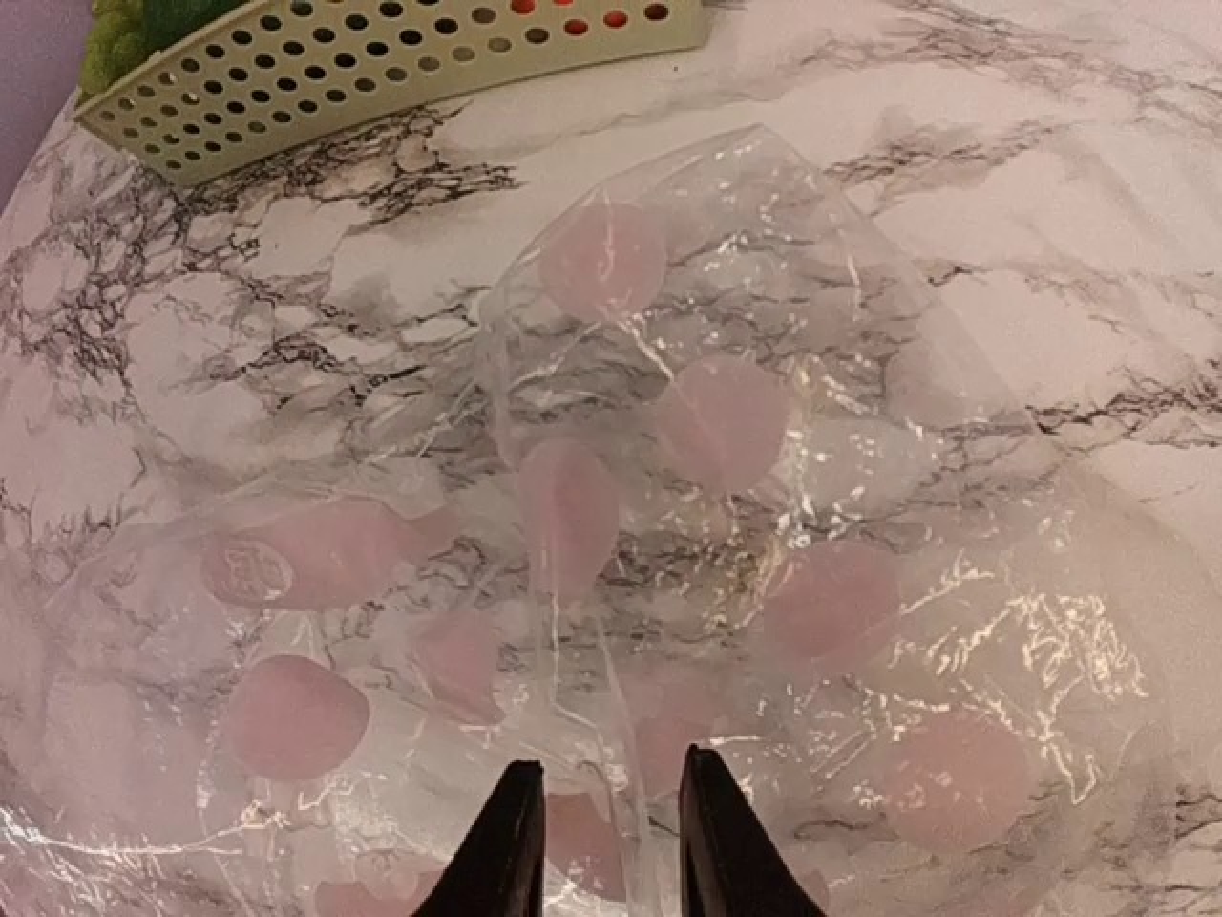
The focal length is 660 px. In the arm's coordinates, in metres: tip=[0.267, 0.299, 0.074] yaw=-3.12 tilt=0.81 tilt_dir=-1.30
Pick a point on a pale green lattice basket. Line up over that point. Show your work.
Pale green lattice basket: pixel (281, 75)
Spot straight below the gripper: (672, 735)
Gap right in the image ≈ -0.136 m
Gap up in the image ≈ 0.231 m
Image right, in the arm's axes = (cos(yaw), sin(yaw)) = (cos(-3.12), sin(-3.12)) = (-1.000, -0.022)
Image up, in the arm's axes = (-sin(yaw), cos(yaw)) = (0.022, -1.000)
Move = gap right × image right + gap up × image up = -0.136 × (-1.000, -0.022) + 0.231 × (0.022, -1.000) = (0.141, -0.228) m
New position = tip + move = (0.267, 0.299) + (0.141, -0.228) = (0.408, 0.071) m
Length of the move = √(0.141² + (-0.228)²) = 0.268 m
Lined up already (within 0.02 m)? 0.268 ≥ 0.02, so no
